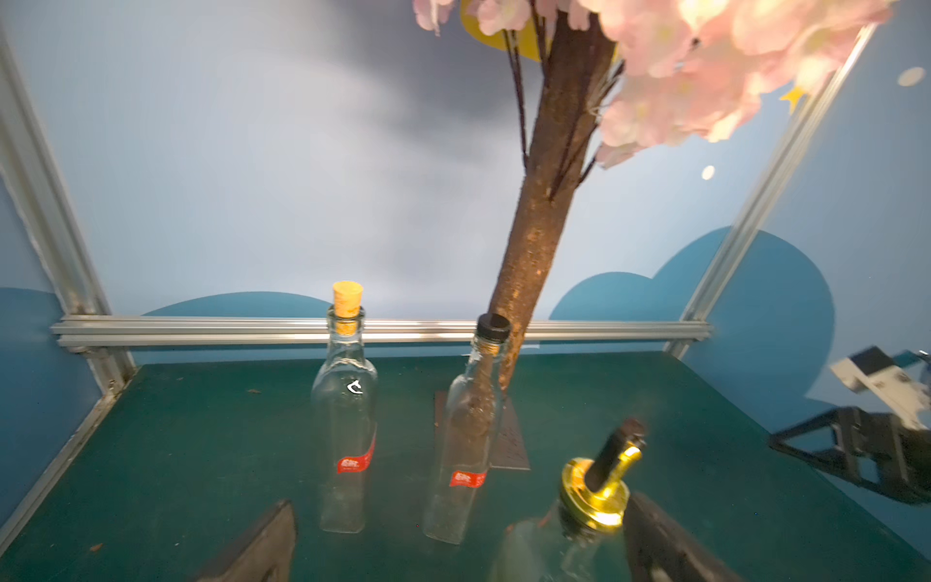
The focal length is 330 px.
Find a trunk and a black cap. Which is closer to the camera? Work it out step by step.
Trunk: pixel (580, 49), depth ≈ 25.6 cm
Black cap: pixel (632, 431), depth ≈ 14.4 cm
Compare the depths: 14.4 < 25.6
Answer: black cap
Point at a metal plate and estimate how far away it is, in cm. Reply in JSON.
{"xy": [509, 451], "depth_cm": 49.0}
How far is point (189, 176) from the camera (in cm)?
42.7
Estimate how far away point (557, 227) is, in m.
0.340
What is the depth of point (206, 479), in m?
0.382
